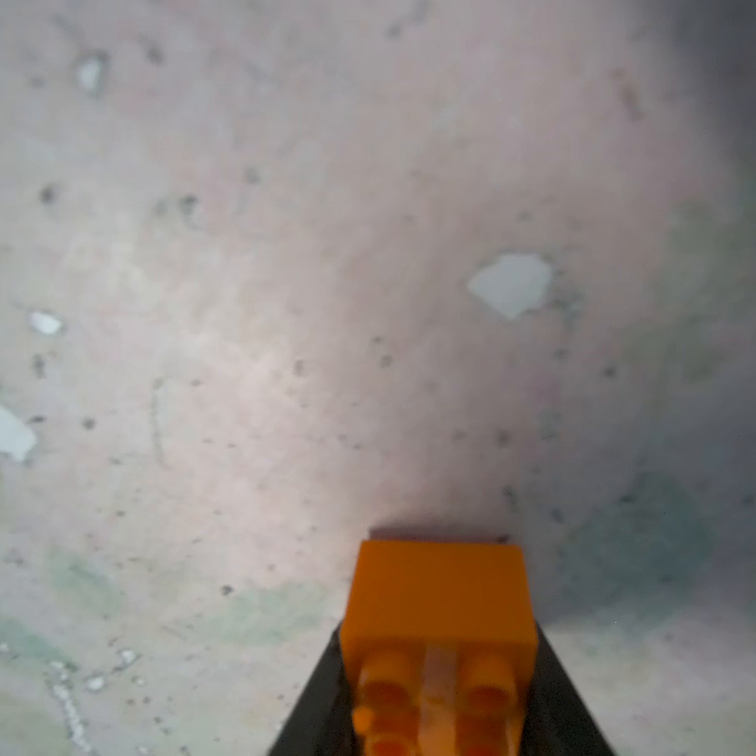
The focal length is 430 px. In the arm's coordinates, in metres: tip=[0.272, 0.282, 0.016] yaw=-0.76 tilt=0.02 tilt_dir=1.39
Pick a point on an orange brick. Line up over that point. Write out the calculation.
Orange brick: at (438, 589)
Spot straight below the gripper: (428, 631)
Error right in the picture: about 0.001 m
Error up in the picture: about 0.023 m
Picture right, in the arm's axes = (cos(yaw), sin(yaw)) = (cos(-0.76), sin(-0.76)) = (0.725, -0.689)
Picture up, in the arm's axes = (-sin(yaw), cos(yaw)) = (0.689, 0.725)
Move = error right * picture right + error up * picture up = 0.001 * (0.725, -0.689) + 0.023 * (0.689, 0.725) = (0.017, 0.016) m
New position = tip + move = (0.272, 0.282) + (0.017, 0.016) = (0.289, 0.298) m
Length of the move = sqrt(0.017^2 + 0.016^2) = 0.023 m
Lined up before moving (within 0.02 m)? 0.023 >= 0.02, so no
